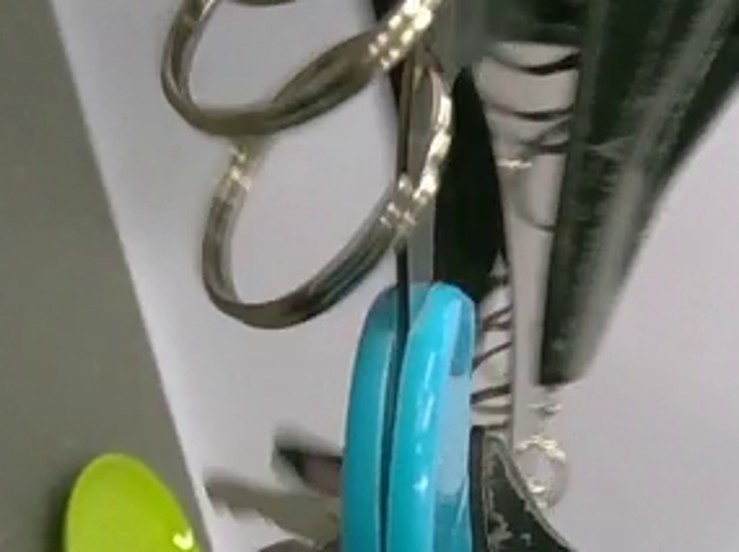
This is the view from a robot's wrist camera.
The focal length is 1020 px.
the point at (185, 358) camera range = 773 mm.
the point at (97, 218) vs the point at (24, 340) closest = The point at (24, 340).
the point at (125, 112) vs the point at (737, 496) closest = The point at (737, 496).
which farther the point at (136, 6) vs the point at (621, 356) = The point at (136, 6).
Euclidean distance the point at (97, 218) to the point at (24, 340) = 171 mm.
the point at (125, 112) ↔ the point at (185, 358) distance = 200 mm.
